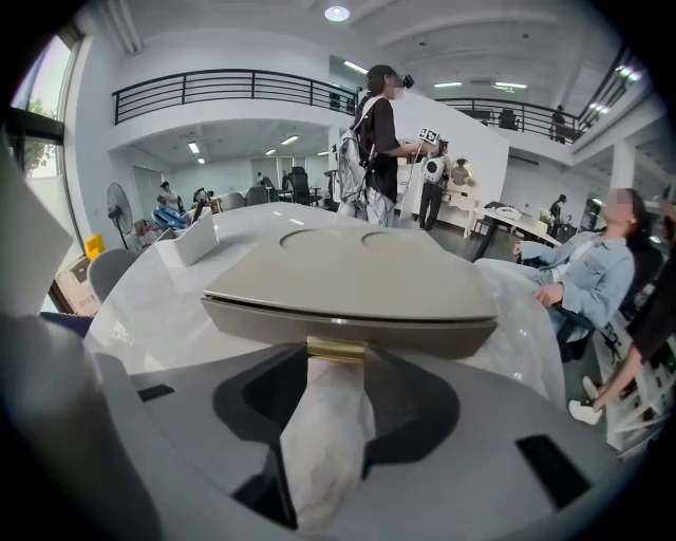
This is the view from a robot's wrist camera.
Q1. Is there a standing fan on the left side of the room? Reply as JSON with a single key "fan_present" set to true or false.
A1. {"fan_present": true}

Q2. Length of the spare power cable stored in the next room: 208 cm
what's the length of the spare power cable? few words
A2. 208 cm

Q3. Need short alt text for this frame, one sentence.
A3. Fisheye view from a gripper facing a beige box on a white table in a busy open-plan room.

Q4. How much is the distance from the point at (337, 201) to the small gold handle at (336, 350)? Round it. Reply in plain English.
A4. The point at (337, 201) and the small gold handle at (336, 350) are 410 cm apart.

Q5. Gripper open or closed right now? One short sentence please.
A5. The gripper's jaws are open, with a gap between them.

